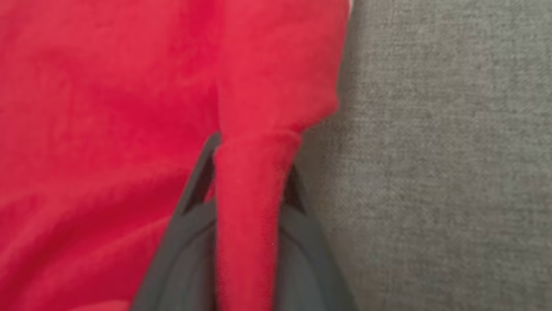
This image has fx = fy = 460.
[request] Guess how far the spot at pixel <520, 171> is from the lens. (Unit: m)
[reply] about 0.092 m
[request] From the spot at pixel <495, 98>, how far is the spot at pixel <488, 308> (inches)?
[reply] about 1.7 in
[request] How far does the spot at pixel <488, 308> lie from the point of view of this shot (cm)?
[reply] about 8.6 cm
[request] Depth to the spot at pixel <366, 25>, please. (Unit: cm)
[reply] about 11.6 cm
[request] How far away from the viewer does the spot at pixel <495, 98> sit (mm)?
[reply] about 99 mm
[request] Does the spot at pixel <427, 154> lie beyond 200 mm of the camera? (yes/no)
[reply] no
